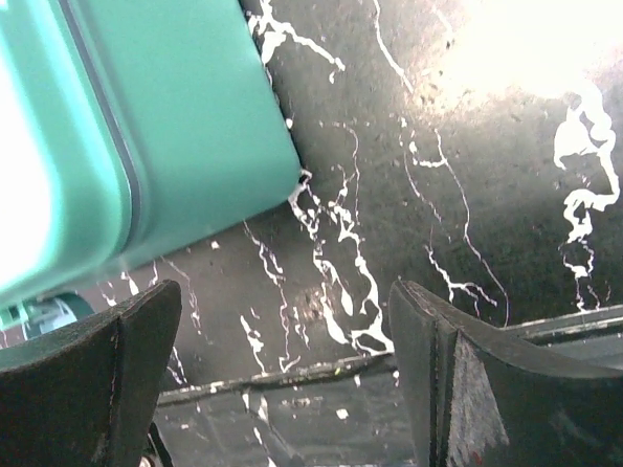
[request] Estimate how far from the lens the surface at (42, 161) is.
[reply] 10.8 centimeters.
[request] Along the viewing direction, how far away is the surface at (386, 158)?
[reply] 21.9 centimeters.
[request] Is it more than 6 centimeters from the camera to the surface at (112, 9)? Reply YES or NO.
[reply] YES.
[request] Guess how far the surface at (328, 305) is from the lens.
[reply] 25.2 centimeters.
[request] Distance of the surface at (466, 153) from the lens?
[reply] 20.2 centimeters.
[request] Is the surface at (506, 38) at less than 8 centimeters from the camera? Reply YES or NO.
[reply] NO.
